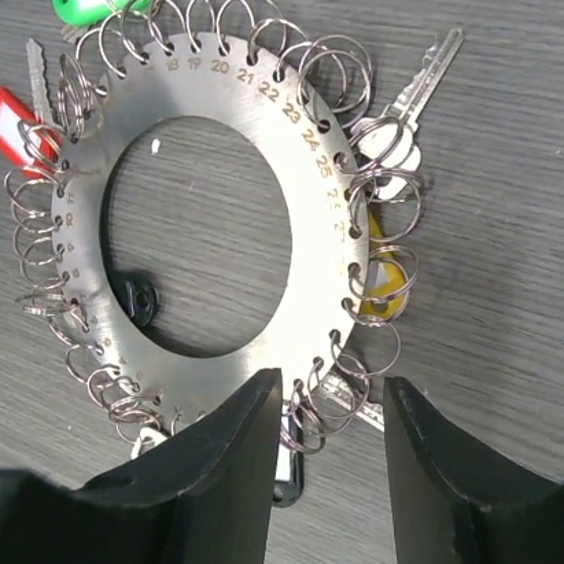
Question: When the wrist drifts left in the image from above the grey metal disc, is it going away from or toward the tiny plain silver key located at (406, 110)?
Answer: Away from.

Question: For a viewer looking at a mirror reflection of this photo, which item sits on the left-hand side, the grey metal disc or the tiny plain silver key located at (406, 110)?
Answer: The tiny plain silver key.

